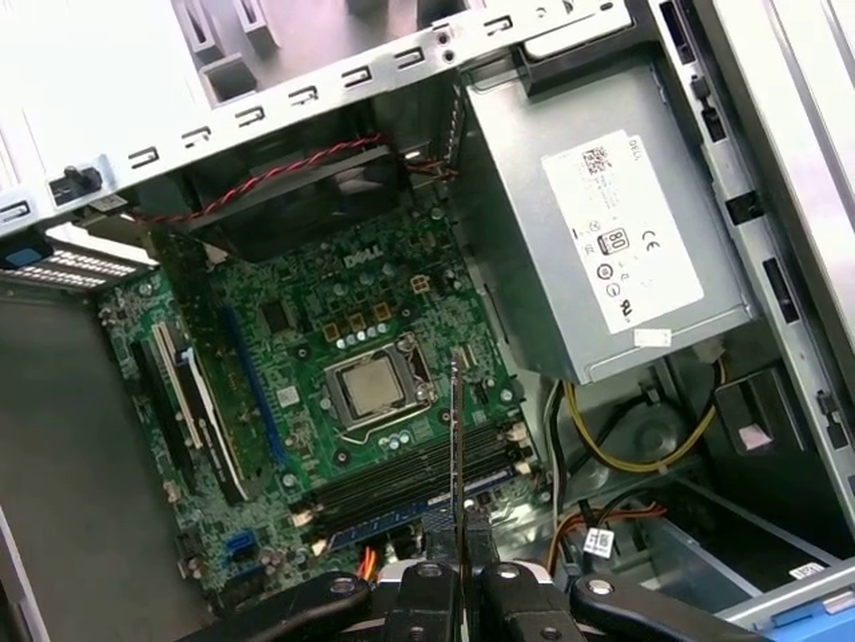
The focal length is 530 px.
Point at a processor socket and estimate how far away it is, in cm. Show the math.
Location: (378, 387)
Endpoints: (333, 404), (425, 367)
Span in the image = √((425 - 333)² + (404 - 367)²) = 99 px
Physical span ≈ 6.6 cm
Depth = focal length · physical span / span in the image = 530 · 6.6 / 99 = 35.3 cm
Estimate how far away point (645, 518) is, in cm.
33.8
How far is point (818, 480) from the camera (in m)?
0.224
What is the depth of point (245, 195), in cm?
21.7
